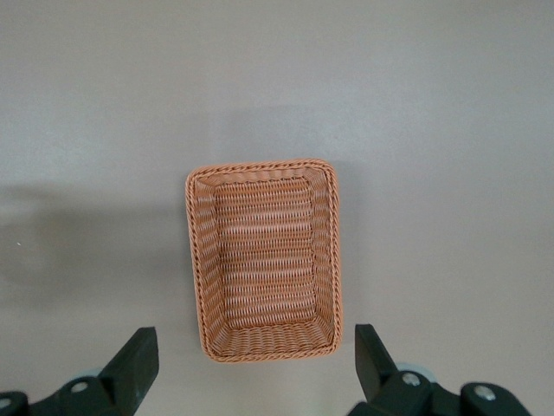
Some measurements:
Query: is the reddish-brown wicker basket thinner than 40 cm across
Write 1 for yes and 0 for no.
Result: 1
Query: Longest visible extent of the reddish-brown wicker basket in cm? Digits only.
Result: 33.8
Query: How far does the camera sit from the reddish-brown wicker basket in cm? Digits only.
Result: 60.3
